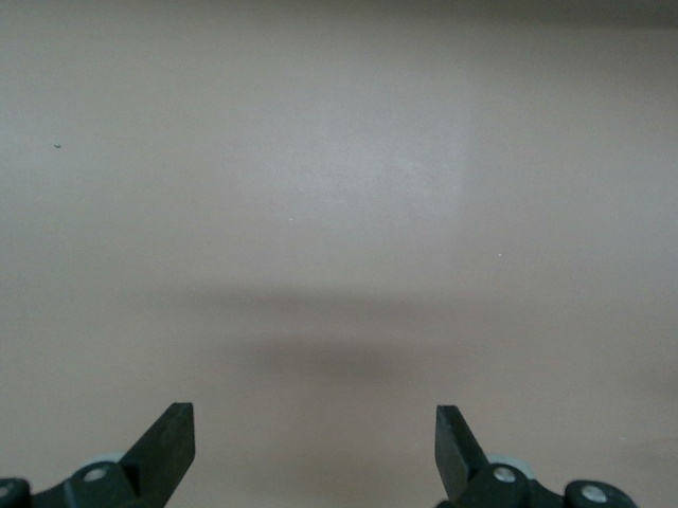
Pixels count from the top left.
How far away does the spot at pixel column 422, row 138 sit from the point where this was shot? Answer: approx. 52.0 centimeters
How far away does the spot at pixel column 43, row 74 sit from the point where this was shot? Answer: approx. 51.2 centimeters
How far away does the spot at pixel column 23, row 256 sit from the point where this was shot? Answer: approx. 53.6 centimeters
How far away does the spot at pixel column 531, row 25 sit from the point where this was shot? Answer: approx. 50.6 centimeters
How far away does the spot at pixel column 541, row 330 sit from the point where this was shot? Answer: approx. 54.7 centimeters
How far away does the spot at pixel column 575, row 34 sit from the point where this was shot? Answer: approx. 50.7 centimeters
